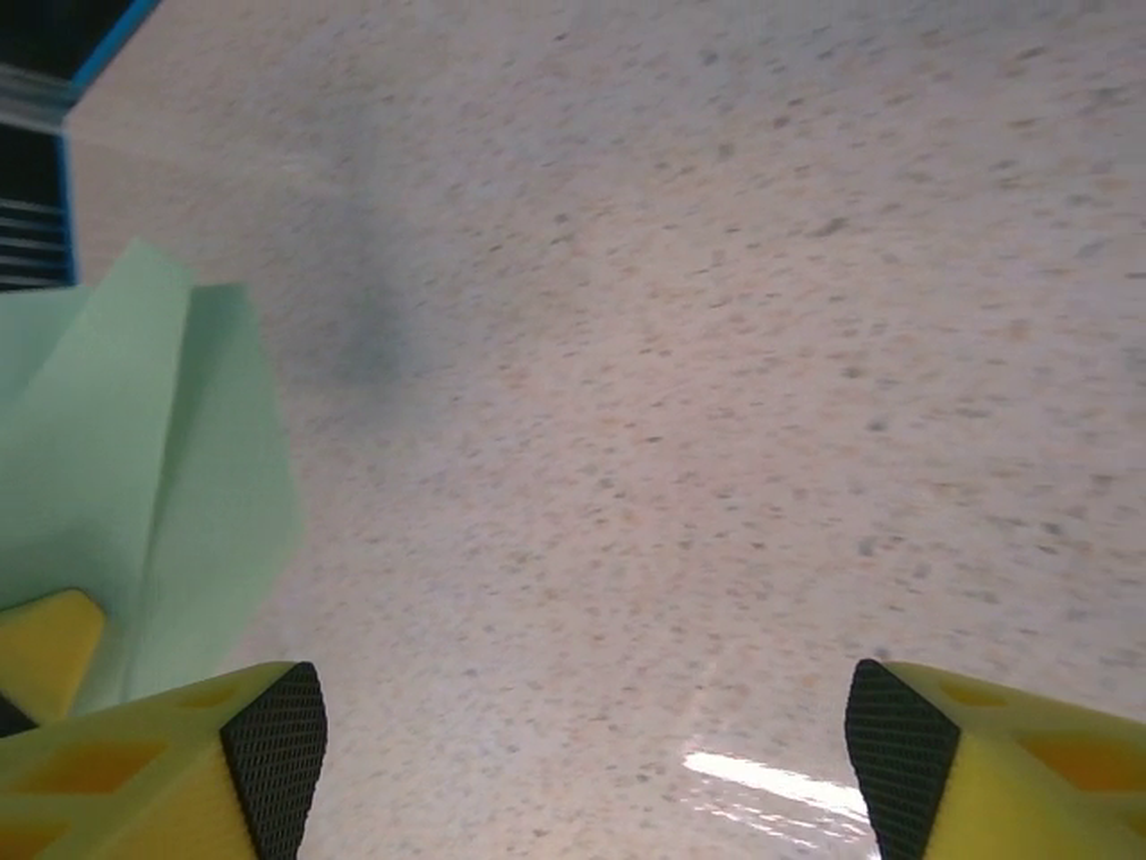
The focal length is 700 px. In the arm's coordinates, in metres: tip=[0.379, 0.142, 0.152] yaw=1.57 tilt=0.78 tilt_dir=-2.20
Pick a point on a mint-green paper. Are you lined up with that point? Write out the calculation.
Mint-green paper: pixel (149, 497)
Where the gripper would land, going straight down: (893, 541)
Gap right in the picture ≈ -0.195 m
Gap up in the picture ≈ 0.013 m
Picture right, in the arm's axes = (cos(yaw), sin(yaw)) = (cos(1.57), sin(1.57)) = (0.001, 1.000)
Picture up, in the arm's axes = (-sin(yaw), cos(yaw)) = (-1.000, 0.001)
Move = gap right × picture right + gap up × picture up = -0.195 × (0.001, 1.000) + 0.013 × (-1.000, 0.001) = (-0.013, -0.195) m
Target = tip + move = (0.379, 0.142) + (-0.013, -0.195) = (0.366, -0.053) m
Distance to move = √((-0.013)² + (-0.195)²) = 0.195 m
Lined up (within 0.02 m)? 0.195 ≥ 0.02, so no
